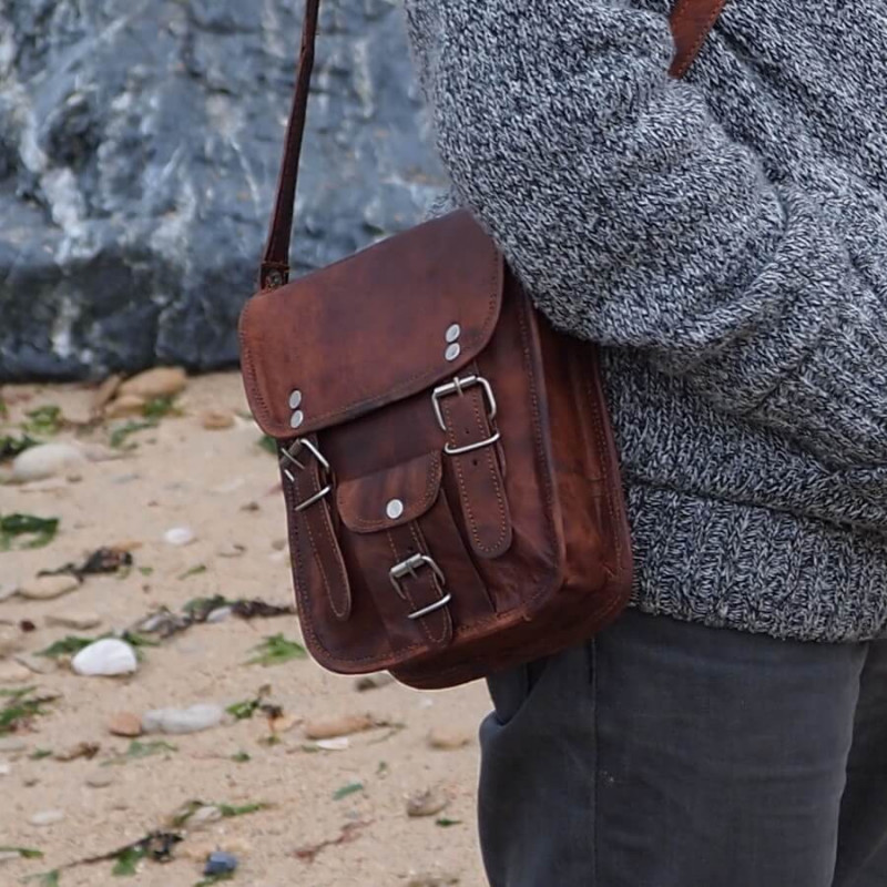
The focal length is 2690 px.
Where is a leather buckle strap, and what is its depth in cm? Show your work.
Pixel: (476, 460)
Opposite edges: (460, 378), (493, 556)
Apparent size = √((493 − 460)² + (556 − 378)²) = 181 px
Real size ≈ 10.6 cm
Distance from the camera = focal length × real size / apparent size = 2690 × 10.6 / 181 = 157.5 cm
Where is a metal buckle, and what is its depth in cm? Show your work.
Pixel: (460, 391)
Opposite edges: (459, 378), (470, 451)
Apparent size = √((470 − 459)² + (451 − 378)²) = 74 px
Real size ≈ 4.4 cm
Distance from the camera = focal length × real size / apparent size = 2690 × 4.4 / 74 = 159.9 cm
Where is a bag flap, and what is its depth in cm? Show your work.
Pixel: (370, 326)
Opposite edges: (246, 395), (499, 255)
Apparent size = √((499 − 246)² + (395 − 255)²) = 289 px
Real size ≈ 17.7 cm
Distance from the camera = focal length × real size / apparent size = 2690 × 17.7 / 289 = 164.8 cm
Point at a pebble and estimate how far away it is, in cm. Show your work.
Pixel: (183, 719)
Opposite edges: (142, 723), (224, 714)
Apparent size = √((224 − 142)² + (723 − 714)²) = 82 px
Real size ≈ 8.8 cm
Distance from the camera = focal length × real size / apparent size = 2690 × 8.8 / 82 = 288.7 cm
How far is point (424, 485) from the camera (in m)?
1.584
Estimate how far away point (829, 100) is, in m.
1.539
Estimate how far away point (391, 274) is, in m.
1.662
